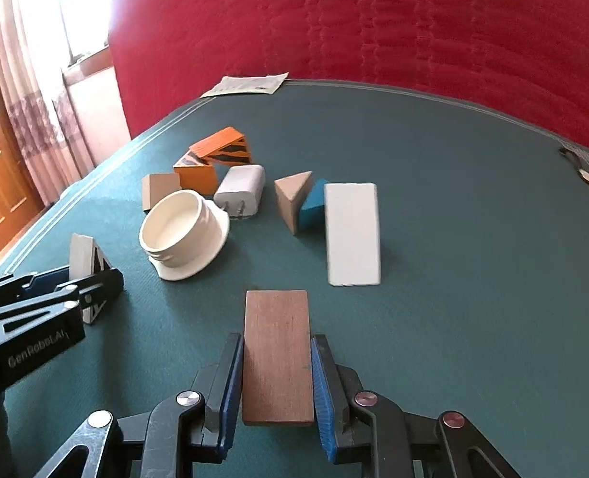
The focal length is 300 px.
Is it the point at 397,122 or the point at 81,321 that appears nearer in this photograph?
the point at 81,321

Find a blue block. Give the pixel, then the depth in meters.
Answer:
[315, 208], 0.181 meters

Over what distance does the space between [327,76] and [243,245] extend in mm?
461

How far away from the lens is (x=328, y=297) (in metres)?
0.164

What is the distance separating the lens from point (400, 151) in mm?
285

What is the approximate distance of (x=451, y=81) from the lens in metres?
0.421

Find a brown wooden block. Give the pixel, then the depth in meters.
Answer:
(277, 357), 0.108 meters

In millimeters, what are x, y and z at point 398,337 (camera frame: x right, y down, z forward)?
(55, 50, 142)

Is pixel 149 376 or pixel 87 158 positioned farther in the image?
pixel 87 158

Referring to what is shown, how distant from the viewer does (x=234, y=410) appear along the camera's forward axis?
0.261 feet

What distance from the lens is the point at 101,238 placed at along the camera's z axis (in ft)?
0.728

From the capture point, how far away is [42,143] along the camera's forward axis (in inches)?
53.36

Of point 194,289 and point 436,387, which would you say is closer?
point 436,387

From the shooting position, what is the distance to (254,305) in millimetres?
124

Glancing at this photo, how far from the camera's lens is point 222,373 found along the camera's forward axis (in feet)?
0.286

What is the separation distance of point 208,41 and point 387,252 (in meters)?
0.631

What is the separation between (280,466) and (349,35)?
23.49 inches

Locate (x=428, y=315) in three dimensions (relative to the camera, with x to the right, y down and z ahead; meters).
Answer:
(0.075, 0.041, 0.149)
